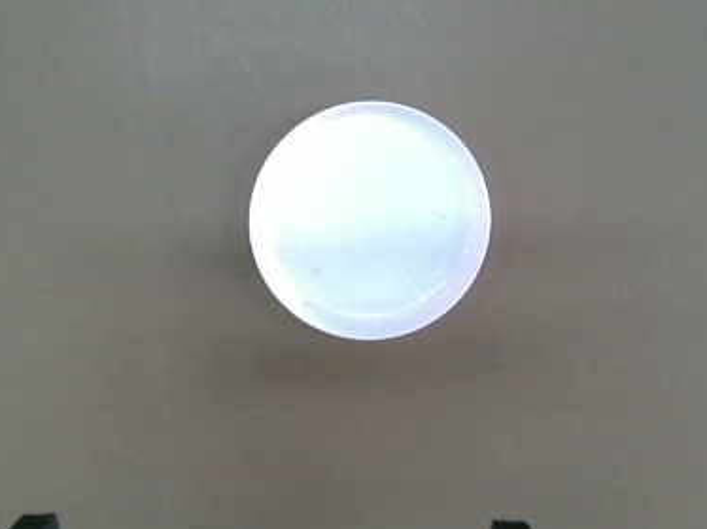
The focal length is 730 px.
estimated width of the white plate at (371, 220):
18.6 centimeters
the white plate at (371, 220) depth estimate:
57.1 centimeters
